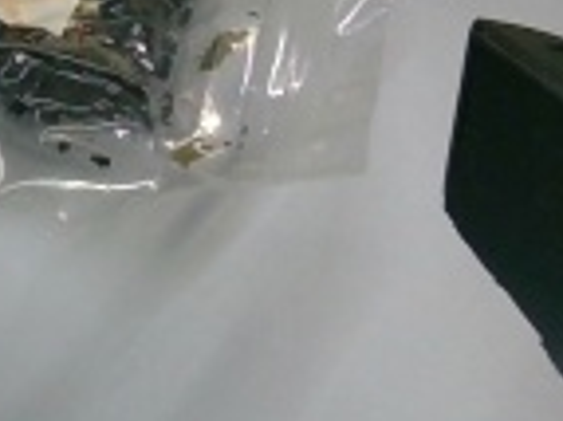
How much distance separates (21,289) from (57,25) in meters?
0.064

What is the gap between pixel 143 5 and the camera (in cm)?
21.6

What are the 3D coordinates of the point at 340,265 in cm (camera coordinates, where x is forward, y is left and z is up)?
(21.6, -1.3, -1.3)

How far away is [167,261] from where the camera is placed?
0.199 meters

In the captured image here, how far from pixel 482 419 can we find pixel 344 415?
0.033 metres

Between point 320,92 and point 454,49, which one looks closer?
point 320,92

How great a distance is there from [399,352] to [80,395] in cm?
7.5

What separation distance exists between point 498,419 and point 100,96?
117 millimetres

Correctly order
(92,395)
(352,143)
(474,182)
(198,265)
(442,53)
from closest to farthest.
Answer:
(474,182) → (92,395) → (198,265) → (352,143) → (442,53)

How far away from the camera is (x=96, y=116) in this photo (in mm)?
194

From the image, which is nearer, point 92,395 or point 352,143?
point 92,395

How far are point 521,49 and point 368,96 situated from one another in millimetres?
148

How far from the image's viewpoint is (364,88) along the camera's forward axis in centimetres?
24.8

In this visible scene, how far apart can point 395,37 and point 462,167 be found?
163mm

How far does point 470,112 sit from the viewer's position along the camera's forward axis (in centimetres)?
10.6

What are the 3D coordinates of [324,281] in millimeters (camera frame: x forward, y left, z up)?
(212, -9, -17)

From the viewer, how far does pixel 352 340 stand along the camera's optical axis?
20.7 centimetres

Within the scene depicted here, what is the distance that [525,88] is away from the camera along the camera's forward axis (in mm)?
97

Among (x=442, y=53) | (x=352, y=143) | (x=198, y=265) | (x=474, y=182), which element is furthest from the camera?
(x=442, y=53)

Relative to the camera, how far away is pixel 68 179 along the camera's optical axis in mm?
187

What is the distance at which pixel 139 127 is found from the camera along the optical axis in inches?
7.80

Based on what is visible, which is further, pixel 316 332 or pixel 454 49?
pixel 454 49

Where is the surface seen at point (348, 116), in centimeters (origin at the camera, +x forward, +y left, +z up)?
(24.1, -1.8, 2.6)
